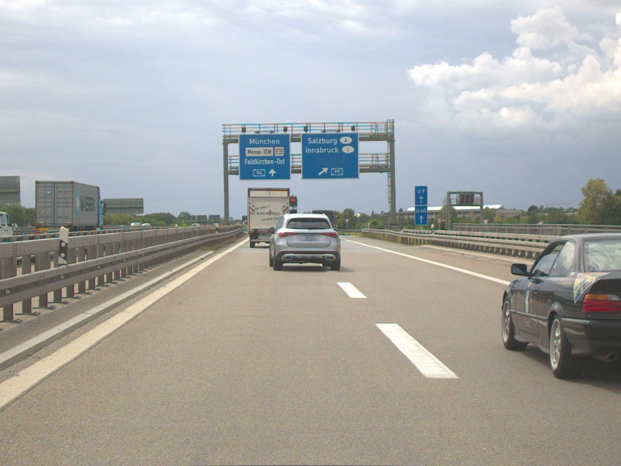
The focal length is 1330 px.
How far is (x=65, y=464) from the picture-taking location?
7.96 metres

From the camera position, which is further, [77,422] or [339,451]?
[77,422]

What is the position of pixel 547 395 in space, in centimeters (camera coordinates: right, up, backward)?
(197, -134, -1112)

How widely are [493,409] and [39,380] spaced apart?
13.5 ft

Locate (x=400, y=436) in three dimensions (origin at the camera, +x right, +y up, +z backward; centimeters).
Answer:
(61, -137, -907)

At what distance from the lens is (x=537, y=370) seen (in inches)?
511

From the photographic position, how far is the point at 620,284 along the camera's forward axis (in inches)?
430

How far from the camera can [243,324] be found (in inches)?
713

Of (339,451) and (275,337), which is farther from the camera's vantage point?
(275,337)

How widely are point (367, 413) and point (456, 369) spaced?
9.78 ft

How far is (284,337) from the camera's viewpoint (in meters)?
16.2

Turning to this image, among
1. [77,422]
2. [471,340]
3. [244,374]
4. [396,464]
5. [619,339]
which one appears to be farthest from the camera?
[471,340]

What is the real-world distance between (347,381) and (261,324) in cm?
615

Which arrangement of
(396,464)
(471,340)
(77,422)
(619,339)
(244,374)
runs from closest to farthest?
(396,464) < (77,422) < (619,339) < (244,374) < (471,340)

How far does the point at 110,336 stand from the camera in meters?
15.9

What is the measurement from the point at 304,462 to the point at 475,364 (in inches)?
218

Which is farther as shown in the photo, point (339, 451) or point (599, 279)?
point (599, 279)

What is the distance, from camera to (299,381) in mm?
11844

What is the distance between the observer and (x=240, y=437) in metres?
9.04

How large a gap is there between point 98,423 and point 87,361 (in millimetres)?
4010

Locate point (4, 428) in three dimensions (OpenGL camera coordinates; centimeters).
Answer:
(-214, -136, -925)

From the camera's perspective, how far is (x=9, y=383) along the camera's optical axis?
11543mm

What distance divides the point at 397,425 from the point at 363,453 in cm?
128
